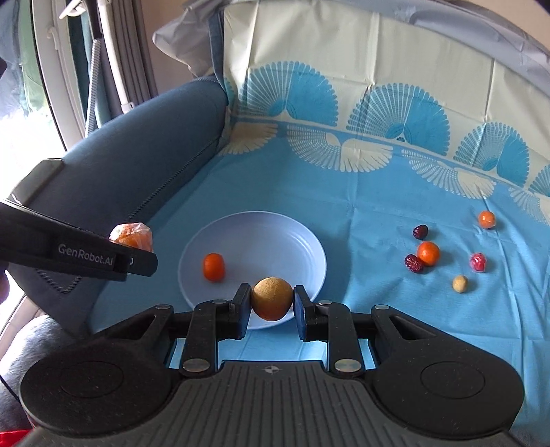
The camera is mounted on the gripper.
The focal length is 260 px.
How far do you reckon the spot at pixel x=343, y=93 is from the spot at pixel x=163, y=224 in cm? Tell me briefly. About 48.0 centimetres apart.
Report the depth value at the spot at pixel x=343, y=93. Report lengths in cm. Tell me briefly. Depth: 52.4 centimetres.
At what distance from the camera does the spot at pixel x=127, y=242 appear in cm? Tell me briefly. Looks like 16.8 centimetres.
What's the depth to the spot at pixel x=73, y=167 in cm? Tell me briefly. The camera is 29.1 centimetres from the spot at pixel x=73, y=167.
Which one is closer to the lens, the spot at pixel x=113, y=313 or the spot at pixel x=231, y=305, in this image? Tell me briefly. That would be the spot at pixel x=231, y=305.
What distance is there between the spot at pixel x=410, y=151 and the spot at pixel x=231, y=305 in cm? Tell me briefly. My estimate is 60.2 centimetres.
